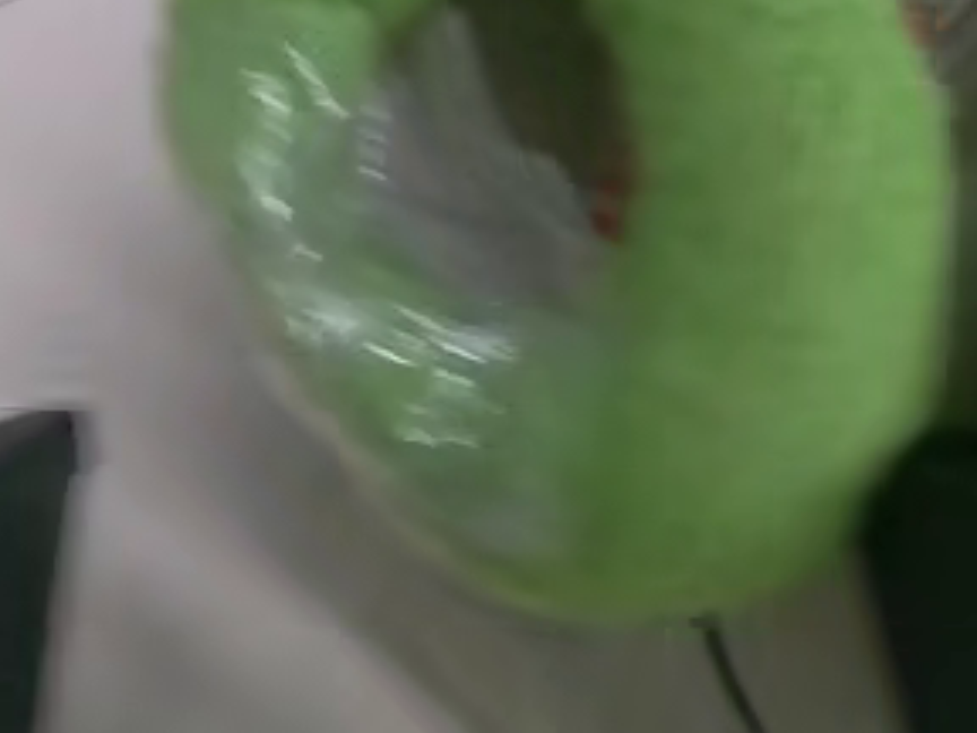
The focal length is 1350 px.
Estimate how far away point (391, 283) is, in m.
0.094
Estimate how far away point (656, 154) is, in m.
0.084
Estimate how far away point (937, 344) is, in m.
0.086
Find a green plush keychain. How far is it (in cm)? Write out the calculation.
Position in the image: (659, 442)
Endpoints: (227, 238), (918, 52)
Size in the image = √((918 - 227)² + (238 - 52)²) = 716 px
True size ≈ 4.6 cm
Depth = focal length · true size / size in the image = 1350 · 4.6 / 716 = 8.7 cm
